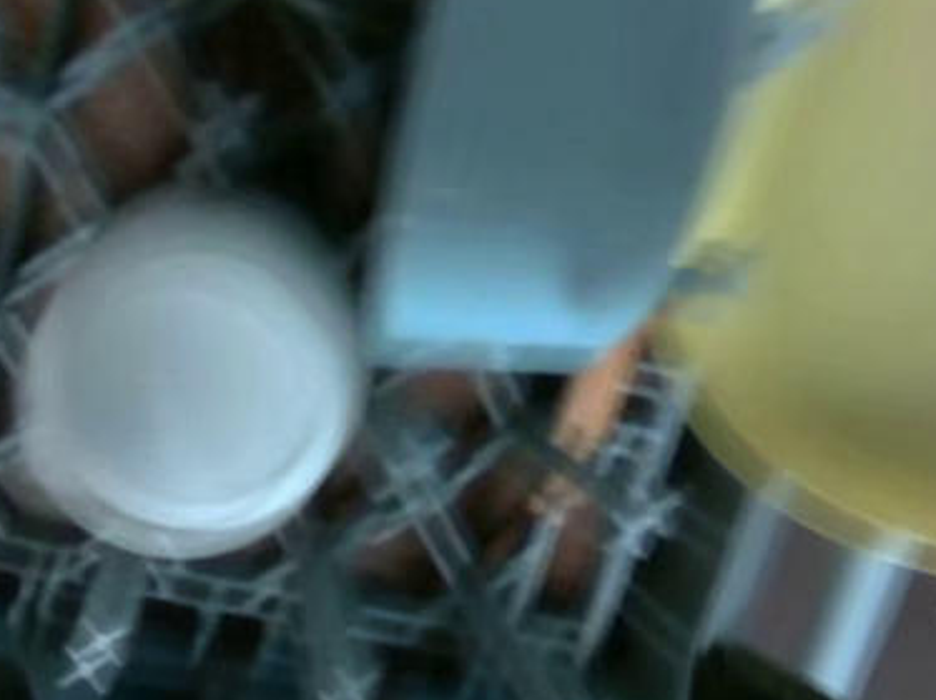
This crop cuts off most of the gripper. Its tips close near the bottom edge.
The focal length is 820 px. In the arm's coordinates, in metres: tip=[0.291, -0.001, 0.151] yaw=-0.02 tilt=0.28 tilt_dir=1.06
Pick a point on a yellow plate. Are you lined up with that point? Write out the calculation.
Yellow plate: at (924, 357)
Spot straight below the gripper: (305, 520)
Gap right in the picture ≈ 0.133 m
Gap up in the picture ≈ 0.028 m
Picture right, in the arm's axes = (cos(yaw), sin(yaw)) = (cos(-0.02), sin(-0.02)) = (1.000, -0.020)
Picture up, in the arm's axes = (-sin(yaw), cos(yaw)) = (0.020, 1.000)
Move = gap right × picture right + gap up × picture up = 0.133 × (1.000, -0.020) + 0.028 × (0.020, 1.000) = (0.134, 0.025) m
Target = tip + move = (0.291, -0.001) + (0.134, 0.025) = (0.425, 0.024) m
Distance to move = √(0.134² + 0.025²) = 0.136 m
Lined up (within 0.02 m)? 0.136 ≥ 0.02, so no
